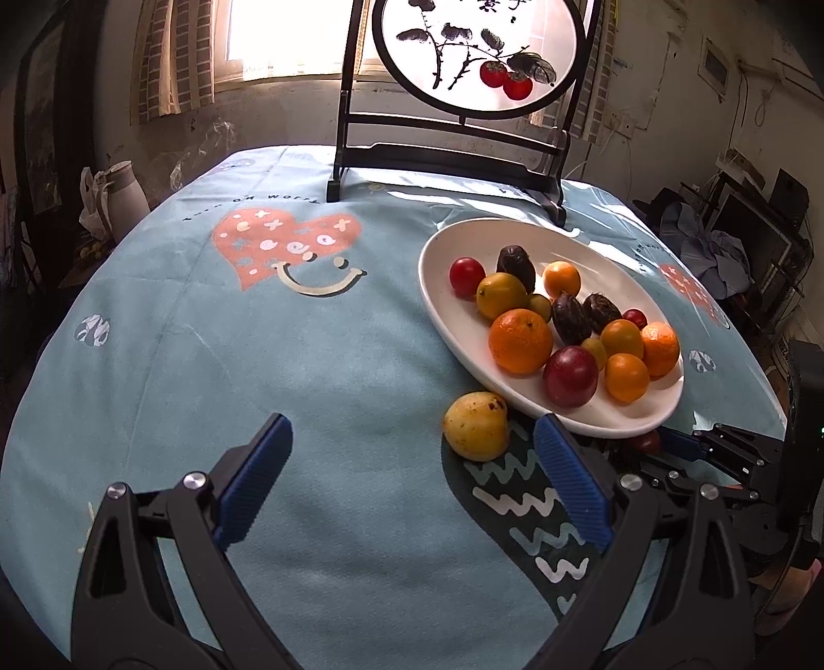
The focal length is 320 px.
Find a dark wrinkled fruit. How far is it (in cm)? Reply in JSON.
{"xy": [513, 259], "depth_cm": 24.0}
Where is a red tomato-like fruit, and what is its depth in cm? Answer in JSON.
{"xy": [570, 373], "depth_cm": 17.3}
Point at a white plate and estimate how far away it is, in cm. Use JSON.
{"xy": [479, 238], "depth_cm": 30.8}
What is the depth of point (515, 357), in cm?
19.4
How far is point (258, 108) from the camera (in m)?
0.770
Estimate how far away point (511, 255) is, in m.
0.241
